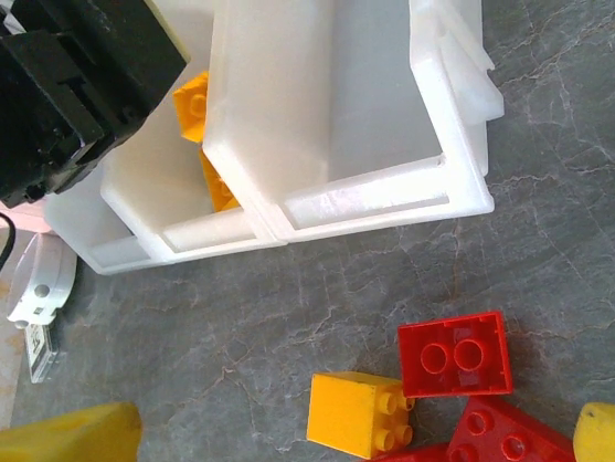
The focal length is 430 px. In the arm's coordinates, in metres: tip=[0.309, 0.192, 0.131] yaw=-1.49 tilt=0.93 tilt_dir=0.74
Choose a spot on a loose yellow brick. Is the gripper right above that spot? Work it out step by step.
Loose yellow brick: at (356, 413)
Where the gripper would land: (531, 394)
Error right in the picture ~ -0.068 m
Error up in the picture ~ -0.010 m
Picture right, in the arm's axes = (cos(yaw), sin(yaw)) = (cos(-1.49), sin(-1.49)) = (0.081, -0.997)
Picture up, in the arm's axes = (-sin(yaw), cos(yaw)) = (0.997, 0.081)
Move = error right * picture right + error up * picture up = -0.068 * (0.081, -0.997) + (-0.010) * (0.997, 0.081) = (-0.015, 0.067) m
Target = tip + move = (0.309, 0.192) + (-0.015, 0.067) = (0.294, 0.259) m
Length of the move = sqrt((-0.015)**2 + 0.067**2) = 0.069 m
Lined up (within 0.02 m)? 0.069 >= 0.02, so no
